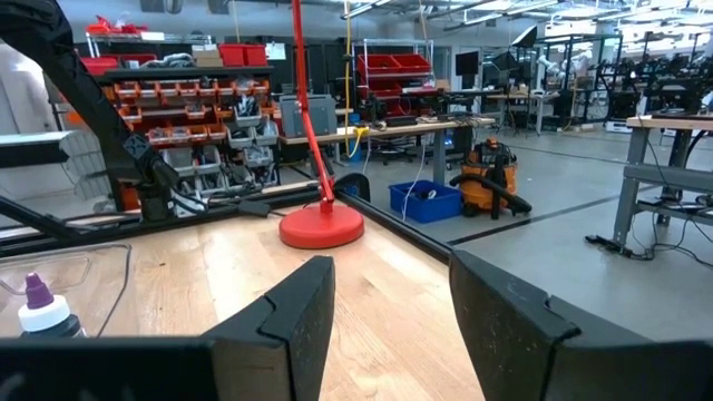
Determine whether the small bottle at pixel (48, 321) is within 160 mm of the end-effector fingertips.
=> no
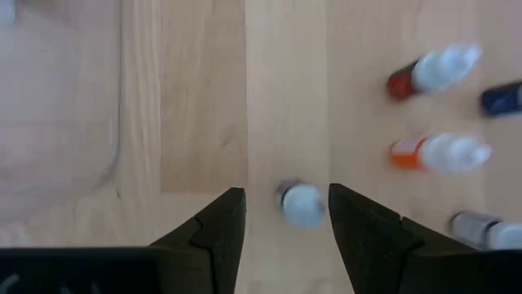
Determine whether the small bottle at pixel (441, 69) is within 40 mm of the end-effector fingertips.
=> no
